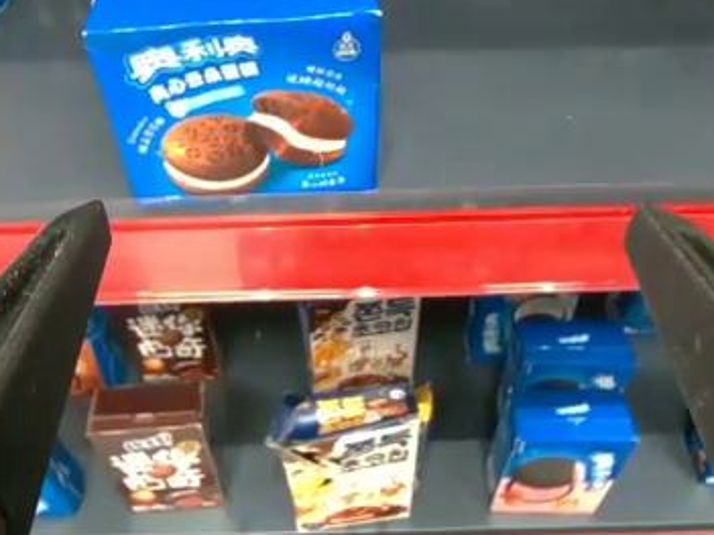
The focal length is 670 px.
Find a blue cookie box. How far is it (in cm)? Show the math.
Position in the image: (249, 11)
Endpoints: (97, 71), (379, 67)
Apparent size = sqrt((379 - 97)^2 + (71 - 67)^2) = 282 px
Real size ≈ 10.3 cm
Distance from the camera = focal length * real size / apparent size = 670 * 10.3 / 282 = 24.5 cm
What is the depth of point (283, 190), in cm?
27.8
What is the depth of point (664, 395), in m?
0.64
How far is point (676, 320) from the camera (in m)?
0.11
